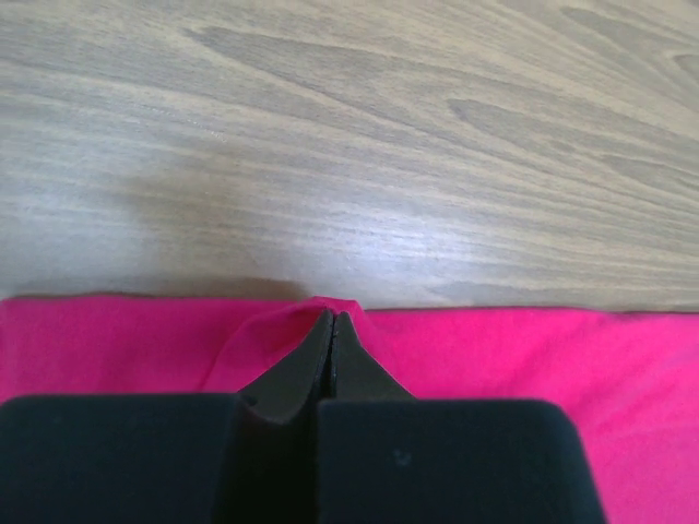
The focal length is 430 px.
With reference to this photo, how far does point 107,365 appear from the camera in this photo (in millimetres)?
162

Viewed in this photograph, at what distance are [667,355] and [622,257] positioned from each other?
0.08m

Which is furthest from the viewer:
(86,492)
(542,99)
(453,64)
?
(542,99)

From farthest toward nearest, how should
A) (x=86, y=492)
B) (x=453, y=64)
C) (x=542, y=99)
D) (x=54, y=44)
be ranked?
(x=542, y=99), (x=453, y=64), (x=54, y=44), (x=86, y=492)

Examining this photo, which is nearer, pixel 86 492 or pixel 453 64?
pixel 86 492

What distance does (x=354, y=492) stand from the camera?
29 mm

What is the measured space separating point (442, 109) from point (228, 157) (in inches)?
4.22

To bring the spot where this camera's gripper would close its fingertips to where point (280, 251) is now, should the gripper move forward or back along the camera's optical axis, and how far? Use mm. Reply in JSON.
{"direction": "forward", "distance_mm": 40}

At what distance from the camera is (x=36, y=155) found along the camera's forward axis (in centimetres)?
15.2

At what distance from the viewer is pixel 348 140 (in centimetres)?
19.5

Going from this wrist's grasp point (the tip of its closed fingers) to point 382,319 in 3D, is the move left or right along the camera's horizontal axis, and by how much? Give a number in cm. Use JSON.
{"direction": "right", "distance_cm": 2.1}

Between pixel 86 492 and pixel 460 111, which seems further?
pixel 460 111

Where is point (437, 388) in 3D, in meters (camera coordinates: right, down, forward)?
(0.045, 0.063, 0.224)

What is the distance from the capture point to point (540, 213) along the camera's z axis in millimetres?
243

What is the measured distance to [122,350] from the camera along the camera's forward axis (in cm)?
16.4

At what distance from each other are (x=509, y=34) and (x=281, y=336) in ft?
0.63

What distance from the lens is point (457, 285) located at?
228mm

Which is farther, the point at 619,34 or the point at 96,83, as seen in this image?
the point at 619,34

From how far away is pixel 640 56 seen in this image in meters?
0.26

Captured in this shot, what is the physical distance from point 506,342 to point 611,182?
0.402 feet

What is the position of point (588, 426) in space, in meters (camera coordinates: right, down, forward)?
(0.149, 0.100, 0.267)

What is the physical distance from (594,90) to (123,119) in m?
0.25

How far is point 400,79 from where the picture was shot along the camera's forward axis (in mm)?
201

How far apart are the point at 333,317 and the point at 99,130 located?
113mm

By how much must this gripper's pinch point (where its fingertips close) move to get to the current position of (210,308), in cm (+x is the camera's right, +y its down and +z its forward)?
(-5.2, -0.2, 2.7)

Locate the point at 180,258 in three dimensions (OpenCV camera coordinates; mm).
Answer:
(-70, -4, 174)

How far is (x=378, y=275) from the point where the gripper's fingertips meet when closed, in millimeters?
65
